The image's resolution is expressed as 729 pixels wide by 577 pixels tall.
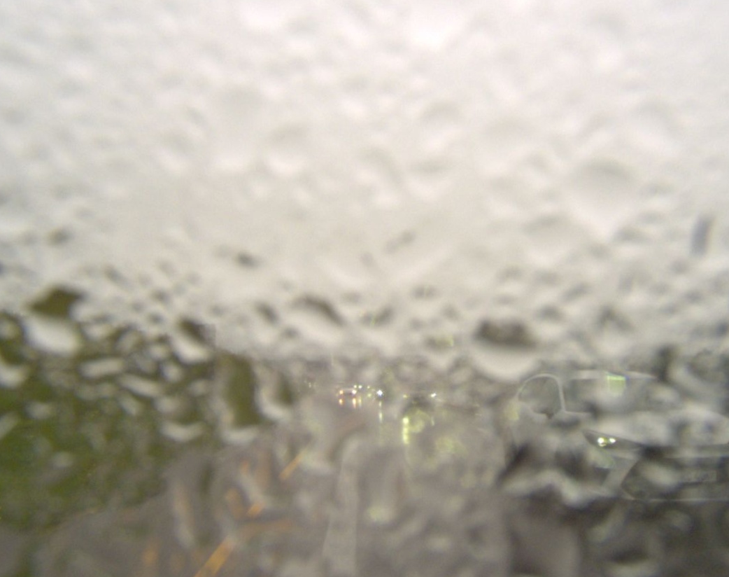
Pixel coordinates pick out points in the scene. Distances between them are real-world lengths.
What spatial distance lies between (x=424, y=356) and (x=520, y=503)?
6436cm

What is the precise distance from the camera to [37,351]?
3770 cm

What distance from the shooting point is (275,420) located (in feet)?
85.8

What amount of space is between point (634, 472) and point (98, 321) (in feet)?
153

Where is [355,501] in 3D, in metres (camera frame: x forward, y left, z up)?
(8.25, 0.13, -2.87)

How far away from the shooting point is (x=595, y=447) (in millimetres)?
7323

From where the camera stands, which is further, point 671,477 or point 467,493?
point 467,493

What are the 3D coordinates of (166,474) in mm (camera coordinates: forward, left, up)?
(11692, 3792, -3559)

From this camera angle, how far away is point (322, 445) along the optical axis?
1587 centimetres

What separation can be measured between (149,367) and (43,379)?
17.6m

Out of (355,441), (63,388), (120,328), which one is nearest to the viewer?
(355,441)

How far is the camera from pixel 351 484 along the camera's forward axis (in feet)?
31.8

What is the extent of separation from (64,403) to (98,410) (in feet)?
12.8

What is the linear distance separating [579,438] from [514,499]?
1442 mm

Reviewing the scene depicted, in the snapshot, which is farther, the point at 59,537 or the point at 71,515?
the point at 71,515

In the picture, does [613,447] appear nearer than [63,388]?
Yes

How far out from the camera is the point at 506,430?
966 cm

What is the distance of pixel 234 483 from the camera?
10066 mm

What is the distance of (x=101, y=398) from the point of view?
36.5 m

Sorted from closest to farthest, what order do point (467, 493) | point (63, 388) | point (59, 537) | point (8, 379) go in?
1. point (59, 537)
2. point (467, 493)
3. point (8, 379)
4. point (63, 388)

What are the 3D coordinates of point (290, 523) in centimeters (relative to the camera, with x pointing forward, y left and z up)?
(715, 88, -277)

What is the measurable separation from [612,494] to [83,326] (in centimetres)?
4479

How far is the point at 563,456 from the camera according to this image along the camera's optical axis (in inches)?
294
